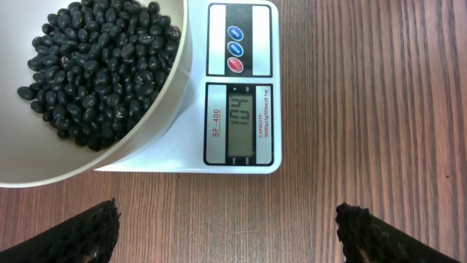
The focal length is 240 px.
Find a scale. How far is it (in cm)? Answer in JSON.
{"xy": [221, 139], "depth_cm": 19.1}
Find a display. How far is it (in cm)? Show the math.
Location: (241, 101)
Edges: (240, 93), (241, 156)
Apparent size = √((241 - 240)² + (156 - 93)²) = 63 px
Real size ≈ 5.2 cm
Depth = focal length × real size / apparent size = 240 × 5.2 / 63 = 19.8 cm
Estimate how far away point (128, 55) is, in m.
0.167
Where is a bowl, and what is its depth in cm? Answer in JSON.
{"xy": [42, 159], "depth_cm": 15.7}
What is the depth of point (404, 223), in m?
0.190
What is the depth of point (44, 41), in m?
0.181
